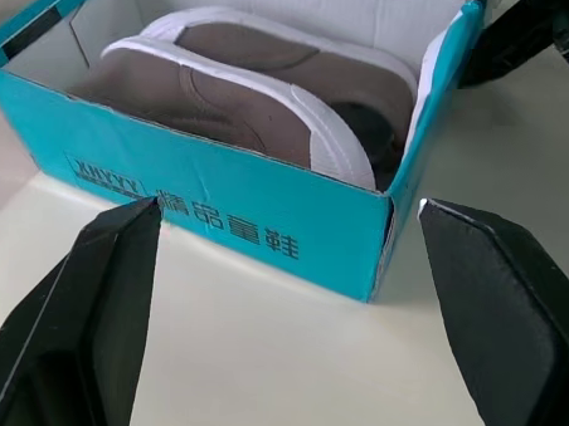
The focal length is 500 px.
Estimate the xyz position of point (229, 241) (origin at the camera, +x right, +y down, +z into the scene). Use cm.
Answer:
(-2.9, 1.5, 25.6)

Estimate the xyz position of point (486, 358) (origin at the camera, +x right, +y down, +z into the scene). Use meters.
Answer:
(0.031, 0.023, 0.079)

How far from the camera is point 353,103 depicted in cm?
25.7

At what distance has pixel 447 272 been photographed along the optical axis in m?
0.10

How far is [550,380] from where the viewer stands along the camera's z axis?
2.60 inches

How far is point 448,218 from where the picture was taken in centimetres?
9.4

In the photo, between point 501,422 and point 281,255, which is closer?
point 501,422

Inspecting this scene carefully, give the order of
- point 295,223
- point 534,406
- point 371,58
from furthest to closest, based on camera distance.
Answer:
1. point 371,58
2. point 295,223
3. point 534,406

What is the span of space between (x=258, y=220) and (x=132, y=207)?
0.14 meters

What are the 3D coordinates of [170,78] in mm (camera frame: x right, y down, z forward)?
(-60, -72, 256)

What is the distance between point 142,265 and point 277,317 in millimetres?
162

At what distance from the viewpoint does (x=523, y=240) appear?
3.10 inches

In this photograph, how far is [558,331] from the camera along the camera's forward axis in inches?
2.56

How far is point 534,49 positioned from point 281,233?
0.611ft

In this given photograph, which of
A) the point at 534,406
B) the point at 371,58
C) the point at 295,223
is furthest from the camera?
the point at 371,58

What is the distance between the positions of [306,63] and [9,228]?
0.20m

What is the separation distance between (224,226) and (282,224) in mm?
39

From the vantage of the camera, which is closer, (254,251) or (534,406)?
(534,406)

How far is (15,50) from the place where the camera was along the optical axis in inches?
10.20

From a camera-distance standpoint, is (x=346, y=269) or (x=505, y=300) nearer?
(x=505, y=300)

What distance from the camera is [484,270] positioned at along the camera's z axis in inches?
3.17

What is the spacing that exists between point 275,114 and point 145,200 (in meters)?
0.14

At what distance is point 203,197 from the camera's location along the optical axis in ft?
0.77
